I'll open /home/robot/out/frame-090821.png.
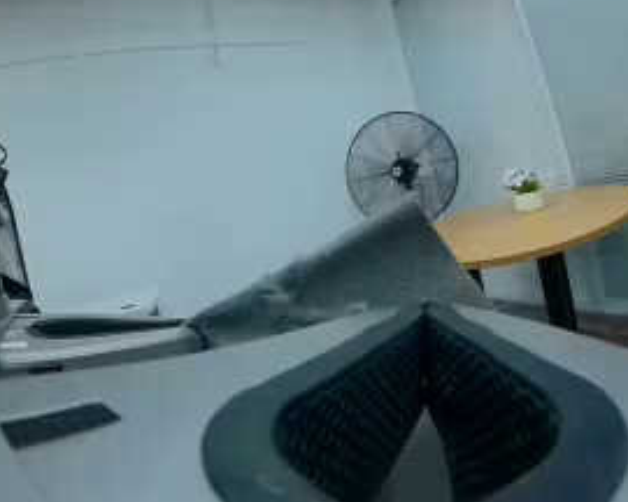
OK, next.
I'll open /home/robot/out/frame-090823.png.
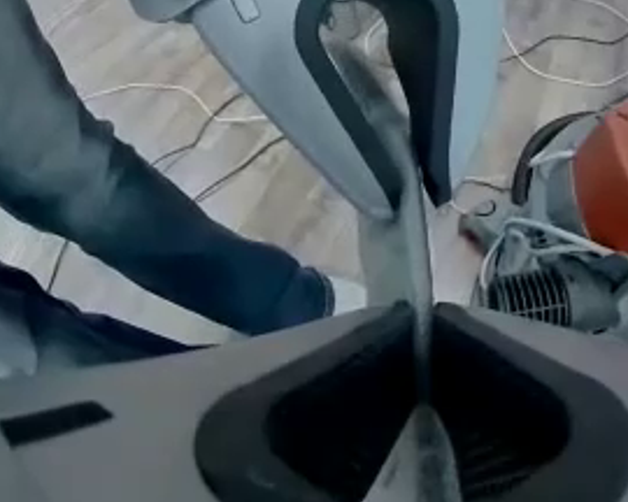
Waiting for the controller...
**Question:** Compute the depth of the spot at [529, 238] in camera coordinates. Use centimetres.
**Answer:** 29

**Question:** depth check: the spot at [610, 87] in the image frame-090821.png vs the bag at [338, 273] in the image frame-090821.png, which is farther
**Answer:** spot at [610, 87] in the image frame-090821.png

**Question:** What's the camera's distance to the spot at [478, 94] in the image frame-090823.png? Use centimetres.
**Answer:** 11

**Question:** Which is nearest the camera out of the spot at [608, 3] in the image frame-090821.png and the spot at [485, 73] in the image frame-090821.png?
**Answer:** spot at [608, 3] in the image frame-090821.png

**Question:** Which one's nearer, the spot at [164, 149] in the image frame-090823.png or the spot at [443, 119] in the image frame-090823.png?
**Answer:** spot at [443, 119] in the image frame-090823.png

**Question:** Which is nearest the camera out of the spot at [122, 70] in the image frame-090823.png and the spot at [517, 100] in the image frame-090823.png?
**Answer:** spot at [517, 100] in the image frame-090823.png

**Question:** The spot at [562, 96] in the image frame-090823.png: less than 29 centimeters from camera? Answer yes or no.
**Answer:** No

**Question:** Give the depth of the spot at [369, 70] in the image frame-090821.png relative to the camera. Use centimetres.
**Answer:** 241

